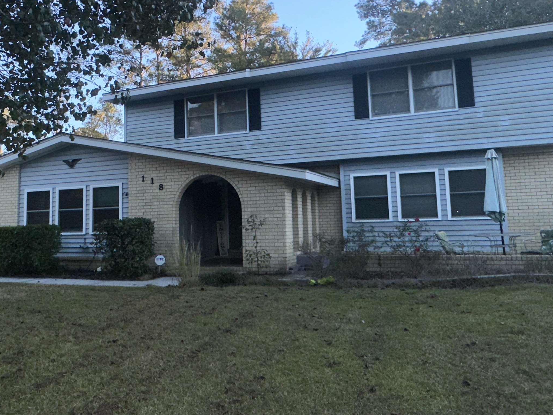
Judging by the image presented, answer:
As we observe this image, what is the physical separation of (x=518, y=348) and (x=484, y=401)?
5.01 feet

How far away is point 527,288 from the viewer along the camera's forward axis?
8245mm

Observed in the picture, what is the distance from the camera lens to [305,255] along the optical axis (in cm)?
1112

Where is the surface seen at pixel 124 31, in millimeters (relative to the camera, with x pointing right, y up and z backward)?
(-1952, 2256, -6078)

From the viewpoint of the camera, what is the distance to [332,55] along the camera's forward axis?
13065 mm

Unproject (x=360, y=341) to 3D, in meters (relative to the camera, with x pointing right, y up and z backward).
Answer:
(0.87, -1.40, -5.45)

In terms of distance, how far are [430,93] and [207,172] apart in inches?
235

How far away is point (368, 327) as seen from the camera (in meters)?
6.06

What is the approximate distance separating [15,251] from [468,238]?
1065cm

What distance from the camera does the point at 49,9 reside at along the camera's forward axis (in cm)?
481

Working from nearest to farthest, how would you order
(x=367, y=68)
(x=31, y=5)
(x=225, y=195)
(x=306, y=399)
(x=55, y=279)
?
(x=306, y=399) < (x=31, y=5) < (x=55, y=279) < (x=367, y=68) < (x=225, y=195)

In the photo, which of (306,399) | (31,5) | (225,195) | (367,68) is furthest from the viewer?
(225,195)

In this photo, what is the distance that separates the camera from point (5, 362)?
4546 millimetres

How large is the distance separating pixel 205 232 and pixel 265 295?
23.0 ft

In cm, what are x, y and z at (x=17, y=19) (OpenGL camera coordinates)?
(-291, 211, -520)

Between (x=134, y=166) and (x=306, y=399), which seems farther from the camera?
(x=134, y=166)

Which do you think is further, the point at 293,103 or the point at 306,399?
the point at 293,103

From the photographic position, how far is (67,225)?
515 inches

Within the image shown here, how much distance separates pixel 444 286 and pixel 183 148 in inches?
329

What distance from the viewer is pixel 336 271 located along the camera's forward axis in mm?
9901

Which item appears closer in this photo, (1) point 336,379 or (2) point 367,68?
(1) point 336,379

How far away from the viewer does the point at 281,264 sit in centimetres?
1109

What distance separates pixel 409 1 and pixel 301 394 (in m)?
29.1
